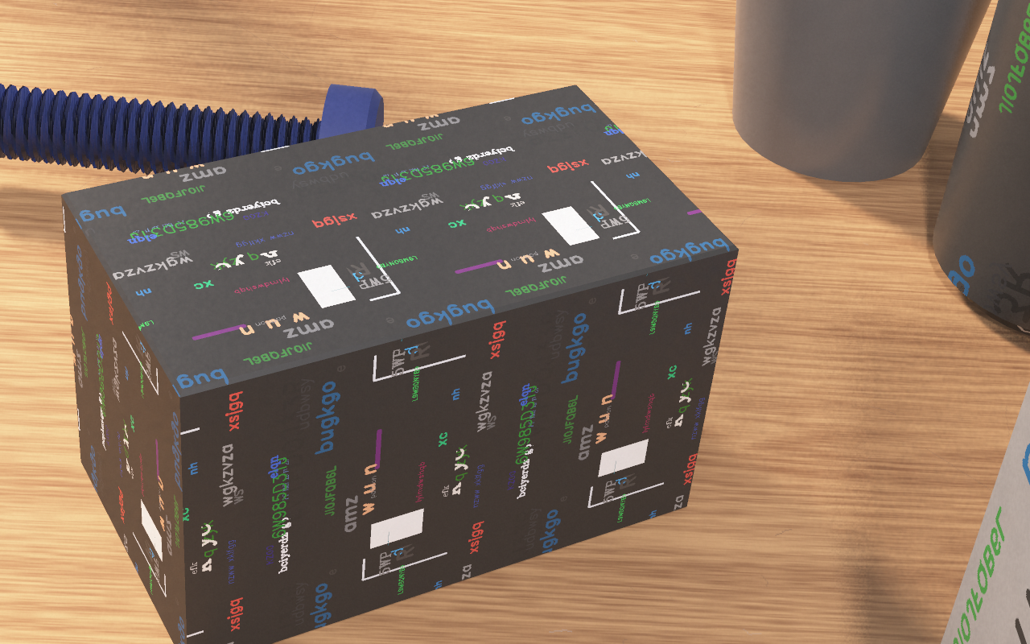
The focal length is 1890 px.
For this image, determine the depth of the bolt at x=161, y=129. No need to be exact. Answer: 48 centimeters.
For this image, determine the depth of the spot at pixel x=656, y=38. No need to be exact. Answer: 59 centimeters.
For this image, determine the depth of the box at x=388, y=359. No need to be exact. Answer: 35 centimeters.
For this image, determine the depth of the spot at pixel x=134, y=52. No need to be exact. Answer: 56 centimeters.
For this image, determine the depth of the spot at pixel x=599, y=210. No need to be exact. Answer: 39 centimeters.
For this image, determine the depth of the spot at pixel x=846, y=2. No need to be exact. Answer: 50 centimeters.
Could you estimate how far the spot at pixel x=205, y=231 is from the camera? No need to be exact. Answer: 37 centimeters.
